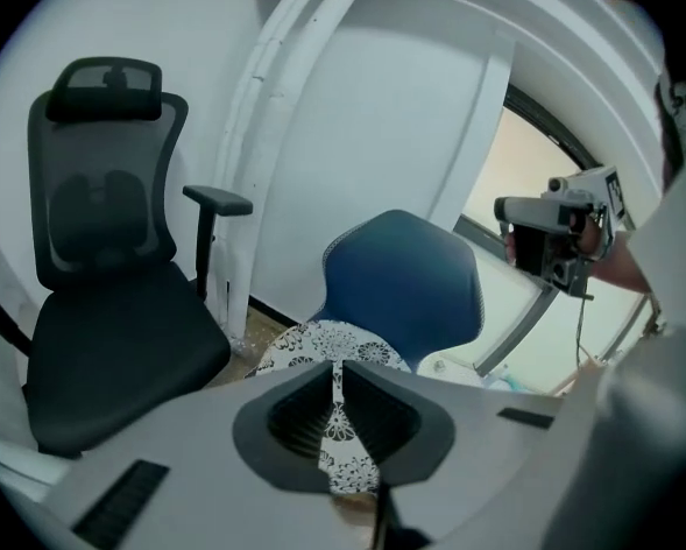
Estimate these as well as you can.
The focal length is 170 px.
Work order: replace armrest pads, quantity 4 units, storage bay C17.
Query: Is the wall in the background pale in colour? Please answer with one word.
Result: Yes
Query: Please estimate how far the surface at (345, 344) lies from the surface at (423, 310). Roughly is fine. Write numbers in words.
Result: Twenty-three centimetres.
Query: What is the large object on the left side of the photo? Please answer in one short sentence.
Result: It is a black office chair with a mesh back and a headrest.
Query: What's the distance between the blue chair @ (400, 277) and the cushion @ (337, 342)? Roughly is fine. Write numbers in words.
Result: Twenty-four centimetres.
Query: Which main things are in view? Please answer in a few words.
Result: Black office chair, blue chair, floral-patterned surface, gripper jaws, handheld device, pale wall
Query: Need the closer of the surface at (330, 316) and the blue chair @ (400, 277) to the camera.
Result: The blue chair @ (400, 277).
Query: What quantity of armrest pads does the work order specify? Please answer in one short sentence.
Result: The work order specifies 4 units.
